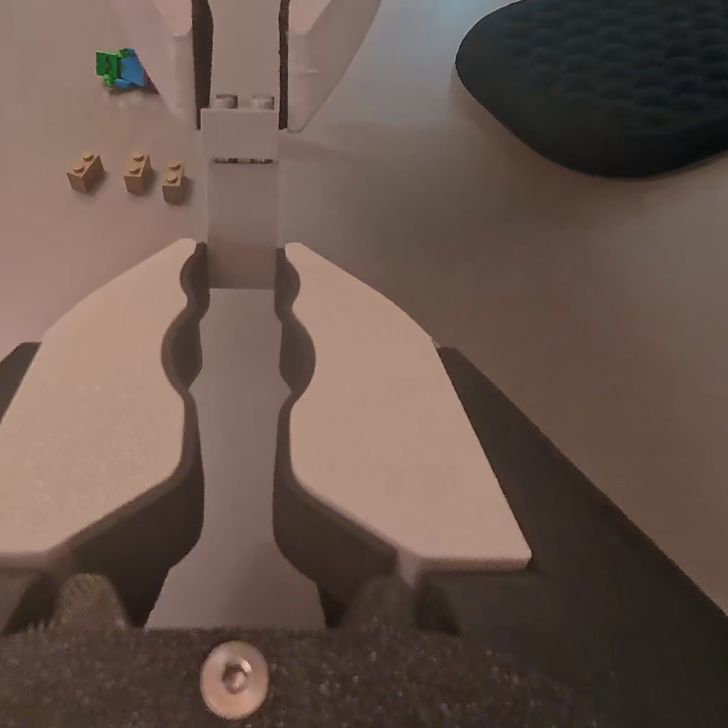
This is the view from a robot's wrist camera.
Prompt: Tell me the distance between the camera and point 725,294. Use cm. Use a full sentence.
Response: Point 725,294 is at a depth of 25.9 cm.

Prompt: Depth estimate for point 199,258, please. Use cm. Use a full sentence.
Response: The camera sees point 199,258 at a depth of 11.1 cm.

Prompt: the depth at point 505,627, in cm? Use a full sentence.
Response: The camera's distance to point 505,627 comes out to 6.5 cm.

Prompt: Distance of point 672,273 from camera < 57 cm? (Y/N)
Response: Y

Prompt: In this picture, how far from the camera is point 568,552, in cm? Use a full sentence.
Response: Point 568,552 has a depth from the camera of 7.4 cm.

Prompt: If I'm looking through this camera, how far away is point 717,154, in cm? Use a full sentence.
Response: From where the picture was taken, point 717,154 is about 30.1 cm away.

